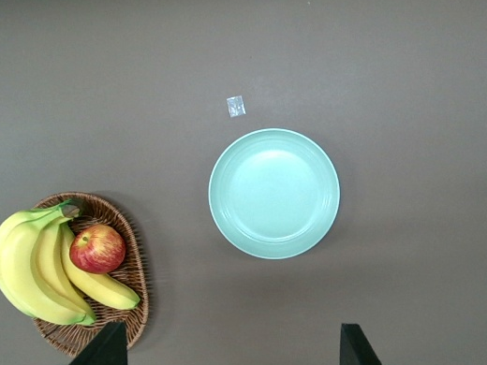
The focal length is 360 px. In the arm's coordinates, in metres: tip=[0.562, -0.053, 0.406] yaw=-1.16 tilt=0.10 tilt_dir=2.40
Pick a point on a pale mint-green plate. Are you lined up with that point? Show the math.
Pale mint-green plate: pixel (274, 187)
Where the gripper would land: (274, 200)
Error right in the image ≈ 0.001 m
Error up in the image ≈ 0.019 m
Image right, in the arm's axes = (cos(yaw), sin(yaw)) = (cos(-1.16), sin(-1.16)) = (0.399, -0.917)
Image up, in the arm's axes = (-sin(yaw), cos(yaw)) = (0.917, 0.399)
Move = error right * image right + error up * image up = 0.001 * (0.399, -0.917) + 0.019 * (0.917, 0.399) = (0.018, 0.007) m
Target = tip + move = (0.562, -0.053) + (0.018, 0.007) = (0.580, -0.046) m
Distance to move = sqrt(0.018^2 + 0.007^2) = 0.019 m
Lined up (within 0.02 m)? 0.019 < 0.02, so yes
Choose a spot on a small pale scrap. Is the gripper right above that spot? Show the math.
Small pale scrap: pixel (234, 103)
Where the gripper would land: (274, 200)
Error right in the image ≈ -0.060 m
Error up in the image ≈ 0.150 m
Image right, in the arm's axes = (cos(yaw), sin(yaw)) = (cos(-1.16), sin(-1.16)) = (0.399, -0.917)
Image up, in the arm's axes = (-sin(yaw), cos(yaw)) = (0.917, 0.399)
Move = error right * image right + error up * image up = -0.060 * (0.399, -0.917) + 0.150 * (0.917, 0.399) = (0.114, 0.115) m
Target = tip + move = (0.562, -0.053) + (0.114, 0.115) = (0.676, 0.062) m
Distance to move = sqrt(0.114^2 + 0.115^2) = 0.162 m
Lined up (within 0.02 m)? 0.162 >= 0.02, so no
